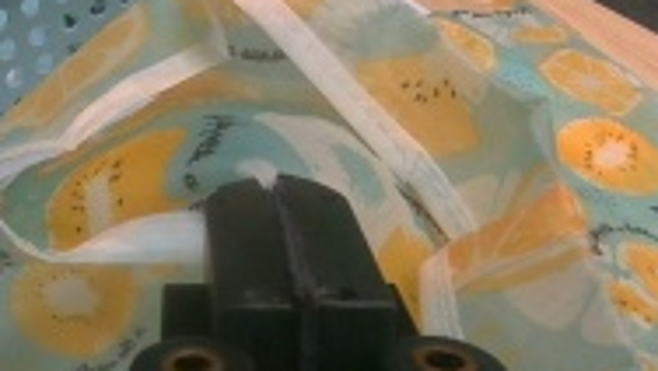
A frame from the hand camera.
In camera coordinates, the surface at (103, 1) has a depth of 12.7 in.
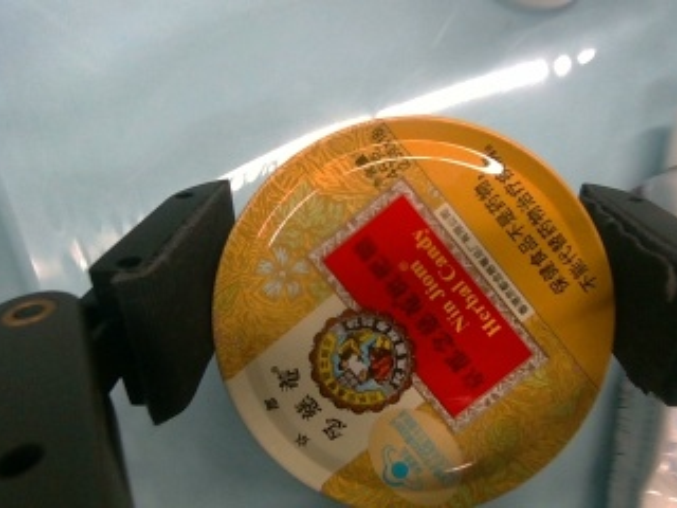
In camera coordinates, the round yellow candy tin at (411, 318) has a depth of 2.8 in.
